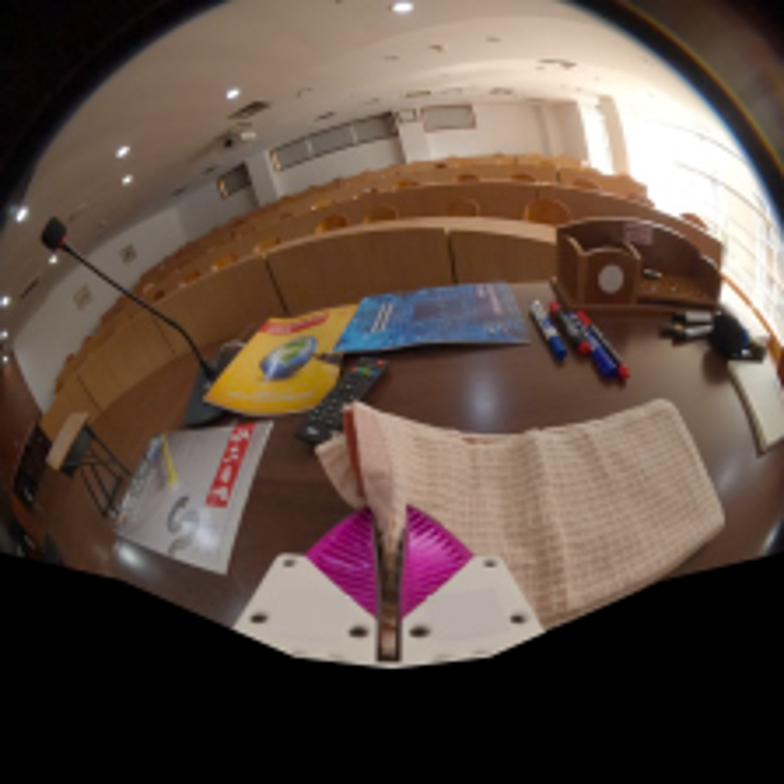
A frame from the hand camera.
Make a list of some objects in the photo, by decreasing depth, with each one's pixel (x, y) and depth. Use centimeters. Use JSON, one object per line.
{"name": "yellow book", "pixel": [288, 365], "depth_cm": 46.9}
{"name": "blue booklet", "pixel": [467, 313], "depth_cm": 46.4}
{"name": "marker pen", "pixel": [537, 309], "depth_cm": 42.1}
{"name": "marker pen", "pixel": [558, 316], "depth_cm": 41.2}
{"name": "black remote control", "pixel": [358, 379], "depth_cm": 38.2}
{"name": "marker pen", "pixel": [603, 362], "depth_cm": 31.2}

